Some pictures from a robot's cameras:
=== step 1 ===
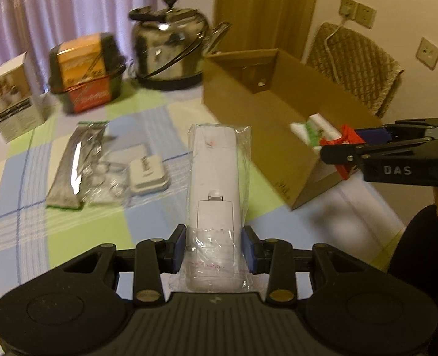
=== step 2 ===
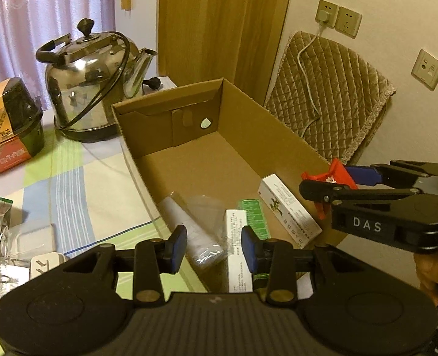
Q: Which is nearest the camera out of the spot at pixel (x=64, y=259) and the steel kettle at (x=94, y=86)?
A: the spot at pixel (x=64, y=259)
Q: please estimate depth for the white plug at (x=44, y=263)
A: about 234 millimeters
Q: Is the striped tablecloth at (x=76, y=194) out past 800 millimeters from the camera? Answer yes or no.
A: no
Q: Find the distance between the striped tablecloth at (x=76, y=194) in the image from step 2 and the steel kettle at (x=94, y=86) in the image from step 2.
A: about 203 millimeters
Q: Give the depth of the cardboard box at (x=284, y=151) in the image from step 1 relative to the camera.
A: about 324 millimeters
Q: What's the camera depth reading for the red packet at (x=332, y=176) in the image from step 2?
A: about 208 millimeters
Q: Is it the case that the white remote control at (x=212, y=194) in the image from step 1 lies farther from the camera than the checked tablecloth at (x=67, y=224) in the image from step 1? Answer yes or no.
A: no
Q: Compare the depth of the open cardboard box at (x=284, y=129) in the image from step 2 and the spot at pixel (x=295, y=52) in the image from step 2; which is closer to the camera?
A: the open cardboard box at (x=284, y=129) in the image from step 2
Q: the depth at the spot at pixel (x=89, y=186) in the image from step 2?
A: about 368 millimeters
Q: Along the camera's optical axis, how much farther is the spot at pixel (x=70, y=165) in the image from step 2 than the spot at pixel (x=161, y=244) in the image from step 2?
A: about 288 millimeters
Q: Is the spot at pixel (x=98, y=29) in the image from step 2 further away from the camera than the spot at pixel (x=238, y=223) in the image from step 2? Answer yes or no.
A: yes
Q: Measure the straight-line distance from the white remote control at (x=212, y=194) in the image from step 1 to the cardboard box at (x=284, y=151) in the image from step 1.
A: about 196 millimeters
